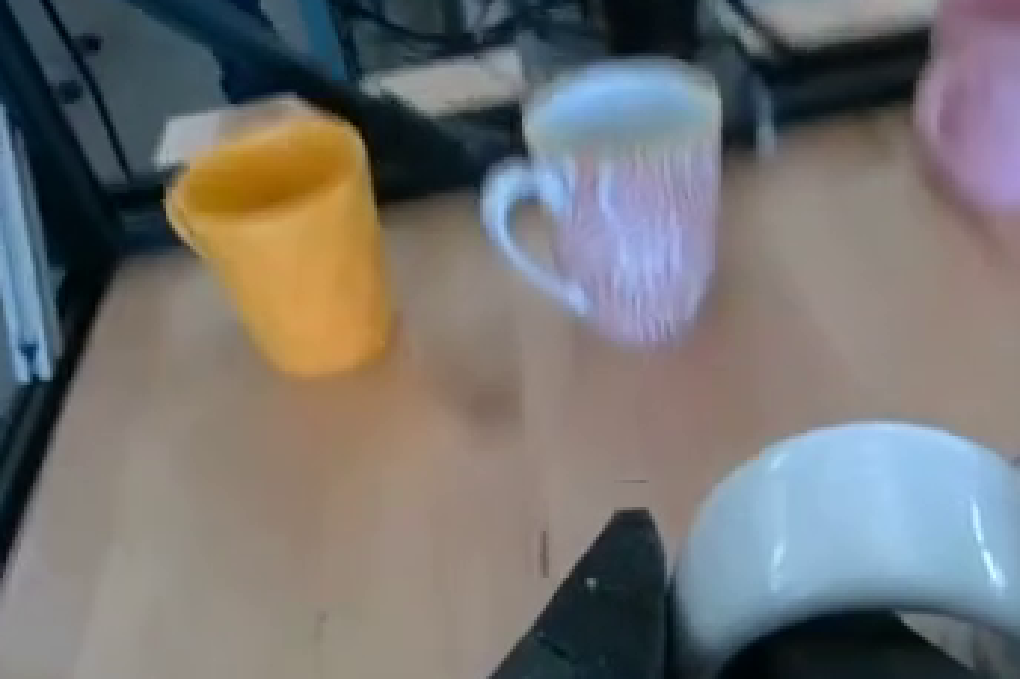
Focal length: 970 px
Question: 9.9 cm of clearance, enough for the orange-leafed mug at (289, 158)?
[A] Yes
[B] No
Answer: A

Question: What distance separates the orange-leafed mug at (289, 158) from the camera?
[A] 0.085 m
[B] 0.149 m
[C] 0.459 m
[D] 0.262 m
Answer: C

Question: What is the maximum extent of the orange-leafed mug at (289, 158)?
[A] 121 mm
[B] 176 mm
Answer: A

